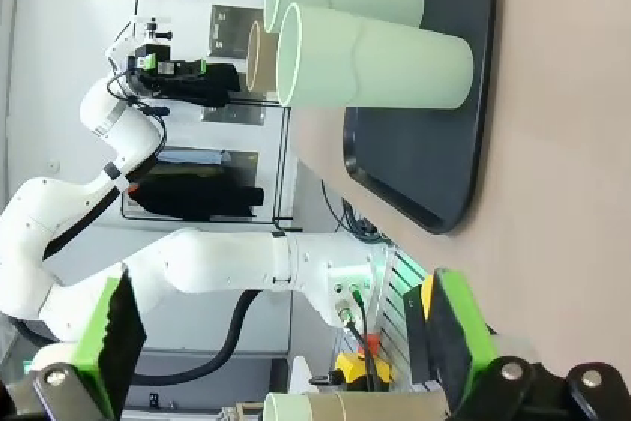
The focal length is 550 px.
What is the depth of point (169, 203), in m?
4.00
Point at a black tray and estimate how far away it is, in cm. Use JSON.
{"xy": [413, 157], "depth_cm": 55.4}
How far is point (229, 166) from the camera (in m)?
4.11
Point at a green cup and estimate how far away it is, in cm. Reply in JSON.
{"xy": [337, 59], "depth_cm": 41.4}
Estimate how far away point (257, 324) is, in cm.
474.0
